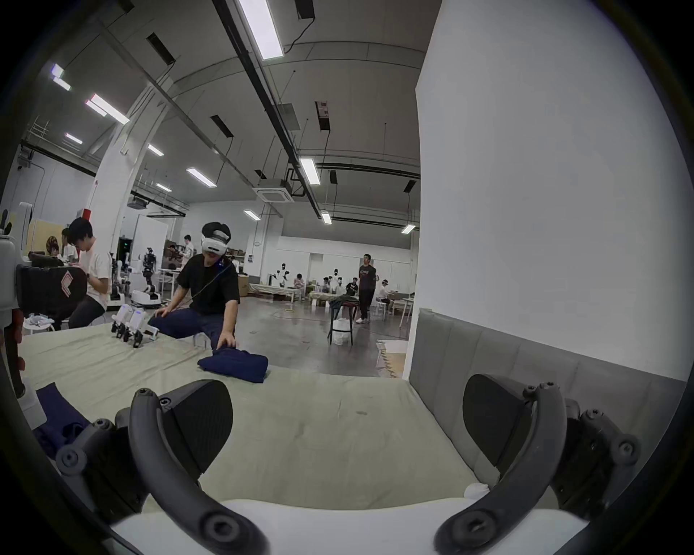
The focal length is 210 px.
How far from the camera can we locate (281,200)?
5.828 meters

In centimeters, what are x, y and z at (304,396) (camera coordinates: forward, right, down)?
(70.6, -16.4, 46.2)

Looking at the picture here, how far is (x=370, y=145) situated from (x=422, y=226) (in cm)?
538.2

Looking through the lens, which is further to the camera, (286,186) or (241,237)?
(241,237)

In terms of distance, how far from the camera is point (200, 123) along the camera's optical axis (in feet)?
13.184

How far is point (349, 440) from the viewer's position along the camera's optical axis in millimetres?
480

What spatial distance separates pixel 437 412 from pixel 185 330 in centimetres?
157.3

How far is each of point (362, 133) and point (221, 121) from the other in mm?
4274

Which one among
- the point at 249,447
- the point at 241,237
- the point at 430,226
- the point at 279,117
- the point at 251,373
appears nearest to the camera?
the point at 249,447

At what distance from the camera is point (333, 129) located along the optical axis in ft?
16.023

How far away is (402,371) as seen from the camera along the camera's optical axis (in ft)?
6.985

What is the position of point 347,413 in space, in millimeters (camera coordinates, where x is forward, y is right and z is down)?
(627, 0, 479)

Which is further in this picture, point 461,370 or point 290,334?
point 290,334

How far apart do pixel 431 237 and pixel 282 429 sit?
1.284 m

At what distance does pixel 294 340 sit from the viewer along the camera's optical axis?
10.122 ft

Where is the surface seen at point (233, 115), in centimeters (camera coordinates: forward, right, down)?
(403.1, -321.3, -460.1)

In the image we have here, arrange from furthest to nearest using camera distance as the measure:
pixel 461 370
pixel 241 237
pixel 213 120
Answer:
pixel 241 237 > pixel 213 120 > pixel 461 370

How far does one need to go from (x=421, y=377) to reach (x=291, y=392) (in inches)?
21.68

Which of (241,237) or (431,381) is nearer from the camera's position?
(431,381)

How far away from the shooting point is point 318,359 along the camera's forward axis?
7.889ft

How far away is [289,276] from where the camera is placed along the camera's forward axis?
7.746 m

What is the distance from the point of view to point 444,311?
957mm

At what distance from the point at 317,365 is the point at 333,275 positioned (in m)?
5.746
